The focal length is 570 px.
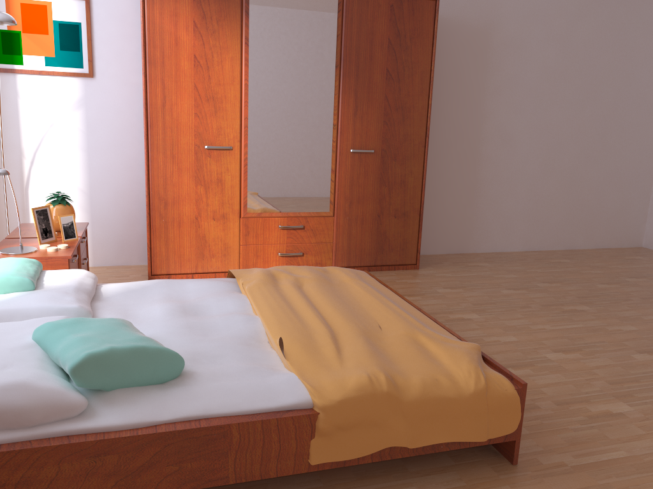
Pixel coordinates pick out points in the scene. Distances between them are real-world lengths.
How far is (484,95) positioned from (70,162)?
3295 mm

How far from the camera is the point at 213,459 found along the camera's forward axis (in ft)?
5.09

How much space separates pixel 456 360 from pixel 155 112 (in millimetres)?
2588

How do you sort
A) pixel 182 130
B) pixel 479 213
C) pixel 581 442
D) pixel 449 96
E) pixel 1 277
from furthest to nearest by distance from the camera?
1. pixel 479 213
2. pixel 449 96
3. pixel 182 130
4. pixel 1 277
5. pixel 581 442

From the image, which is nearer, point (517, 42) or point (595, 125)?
point (517, 42)

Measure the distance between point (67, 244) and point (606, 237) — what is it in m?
4.81

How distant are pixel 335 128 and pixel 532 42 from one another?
82.0 inches

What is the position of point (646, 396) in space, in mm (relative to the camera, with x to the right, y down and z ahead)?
(1375, 653, 2427)

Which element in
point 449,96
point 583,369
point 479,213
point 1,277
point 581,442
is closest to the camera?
point 581,442

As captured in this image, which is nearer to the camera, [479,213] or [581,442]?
[581,442]

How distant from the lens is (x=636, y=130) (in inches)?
210

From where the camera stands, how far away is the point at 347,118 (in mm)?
3981

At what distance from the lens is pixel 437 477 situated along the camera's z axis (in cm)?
181

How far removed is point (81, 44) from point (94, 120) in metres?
0.50

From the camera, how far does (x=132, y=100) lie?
3964mm

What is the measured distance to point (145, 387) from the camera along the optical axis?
1.66 m

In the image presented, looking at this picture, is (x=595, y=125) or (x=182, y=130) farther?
(x=595, y=125)

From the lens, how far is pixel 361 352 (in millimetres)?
1900

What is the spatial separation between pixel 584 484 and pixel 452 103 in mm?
3498

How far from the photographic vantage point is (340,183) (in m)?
4.07

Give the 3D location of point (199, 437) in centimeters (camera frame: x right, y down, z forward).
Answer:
(-34, 52, 153)

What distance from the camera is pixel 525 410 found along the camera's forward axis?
2.26 metres

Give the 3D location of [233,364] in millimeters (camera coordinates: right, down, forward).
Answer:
(-304, 391, 1839)
